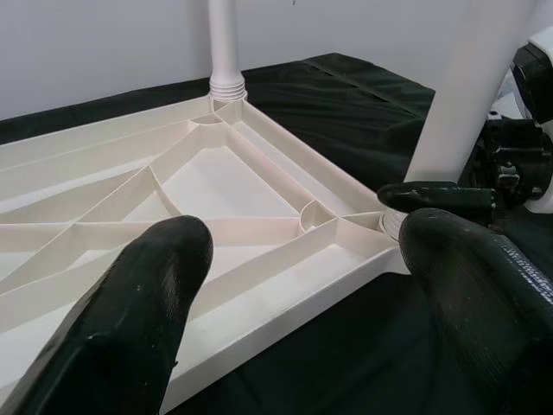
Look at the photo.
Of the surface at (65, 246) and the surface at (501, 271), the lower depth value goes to the surface at (501, 271).
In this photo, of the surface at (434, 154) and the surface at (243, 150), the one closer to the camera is the surface at (434, 154).
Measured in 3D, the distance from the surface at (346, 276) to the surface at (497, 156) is 11.7 centimetres.
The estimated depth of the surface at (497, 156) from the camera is 21.3 centimetres.
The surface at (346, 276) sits 22.0 centimetres from the camera.
